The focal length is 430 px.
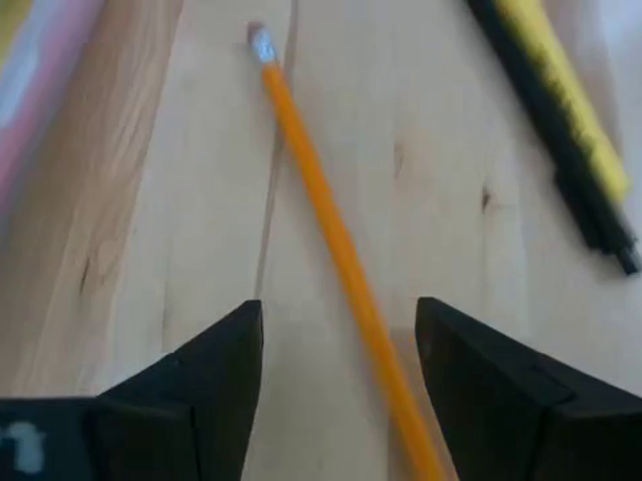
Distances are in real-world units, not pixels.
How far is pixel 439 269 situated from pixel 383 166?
4.2 cm

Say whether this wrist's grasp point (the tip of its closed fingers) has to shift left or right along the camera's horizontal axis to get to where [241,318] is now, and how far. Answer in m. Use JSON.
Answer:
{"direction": "left", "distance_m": 0.023}

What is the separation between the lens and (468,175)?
0.529 ft

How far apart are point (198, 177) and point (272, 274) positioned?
0.044m

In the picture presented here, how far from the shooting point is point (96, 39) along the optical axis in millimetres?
166

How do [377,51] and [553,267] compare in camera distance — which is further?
[377,51]

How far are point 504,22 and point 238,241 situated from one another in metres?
0.141

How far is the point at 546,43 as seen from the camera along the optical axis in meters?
0.178

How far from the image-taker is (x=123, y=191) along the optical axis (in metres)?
0.145

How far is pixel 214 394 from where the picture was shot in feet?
0.206

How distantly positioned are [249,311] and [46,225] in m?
0.088

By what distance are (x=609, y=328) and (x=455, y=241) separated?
58 millimetres

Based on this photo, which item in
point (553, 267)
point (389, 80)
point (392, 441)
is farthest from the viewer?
point (389, 80)

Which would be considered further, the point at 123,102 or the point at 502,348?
the point at 123,102

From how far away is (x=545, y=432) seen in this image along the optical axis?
0.198 ft

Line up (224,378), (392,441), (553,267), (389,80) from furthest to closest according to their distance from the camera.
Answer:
(389,80)
(553,267)
(392,441)
(224,378)

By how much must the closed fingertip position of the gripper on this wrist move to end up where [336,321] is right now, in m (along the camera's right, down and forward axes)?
(-0.001, 0.005, 0.028)

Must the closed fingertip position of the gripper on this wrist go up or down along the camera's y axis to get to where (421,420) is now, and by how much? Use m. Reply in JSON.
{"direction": "down", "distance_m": 0.033}

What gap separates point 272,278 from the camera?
0.459 feet

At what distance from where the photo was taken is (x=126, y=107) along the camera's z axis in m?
0.157

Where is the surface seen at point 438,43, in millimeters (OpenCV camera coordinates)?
(49, -82, 182)

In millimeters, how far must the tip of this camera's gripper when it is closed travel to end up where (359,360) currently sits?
30

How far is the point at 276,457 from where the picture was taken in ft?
0.400

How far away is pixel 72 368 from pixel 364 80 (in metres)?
0.143

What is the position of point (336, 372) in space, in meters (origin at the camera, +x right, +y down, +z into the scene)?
(0.005, 0.040, 0.132)

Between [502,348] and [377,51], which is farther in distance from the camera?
[377,51]

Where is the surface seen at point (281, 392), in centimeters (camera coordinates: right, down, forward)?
(-1.2, 4.5, 12.8)
